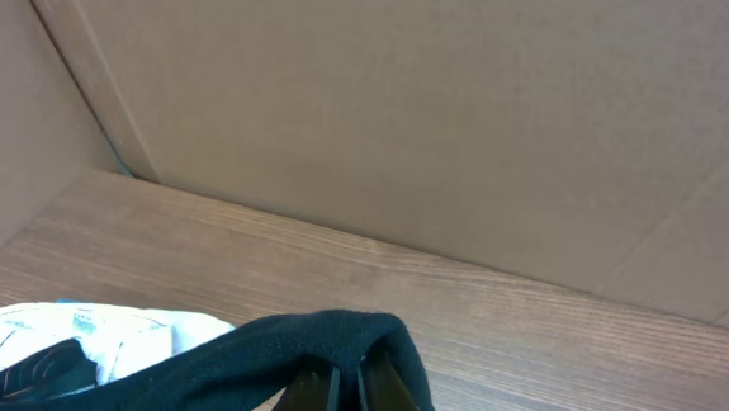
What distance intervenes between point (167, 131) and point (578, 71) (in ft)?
1.64

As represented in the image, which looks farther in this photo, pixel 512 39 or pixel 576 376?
pixel 576 376

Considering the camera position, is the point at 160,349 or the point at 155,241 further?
the point at 155,241

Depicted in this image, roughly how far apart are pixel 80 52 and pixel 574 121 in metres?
0.58

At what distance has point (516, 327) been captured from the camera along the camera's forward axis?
1.707 ft

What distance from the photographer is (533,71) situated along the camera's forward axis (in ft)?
1.18

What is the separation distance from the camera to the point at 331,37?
0.39 metres

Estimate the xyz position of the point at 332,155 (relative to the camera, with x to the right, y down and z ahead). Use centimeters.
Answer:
(-3.9, -6.2, 50.5)

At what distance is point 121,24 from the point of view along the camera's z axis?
0.45 m

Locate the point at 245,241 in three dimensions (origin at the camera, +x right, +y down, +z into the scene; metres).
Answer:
(-0.170, 0.051, 0.583)

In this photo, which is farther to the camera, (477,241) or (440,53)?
(477,241)

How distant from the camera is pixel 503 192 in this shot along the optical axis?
0.47 m

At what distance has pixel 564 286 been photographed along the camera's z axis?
56.2 centimetres

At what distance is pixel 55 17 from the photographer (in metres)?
0.48

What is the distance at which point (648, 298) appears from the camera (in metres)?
0.53

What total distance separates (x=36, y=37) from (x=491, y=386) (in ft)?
2.33

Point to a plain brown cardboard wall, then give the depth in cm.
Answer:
(450, 102), 40.4 cm

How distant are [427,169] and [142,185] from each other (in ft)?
1.50
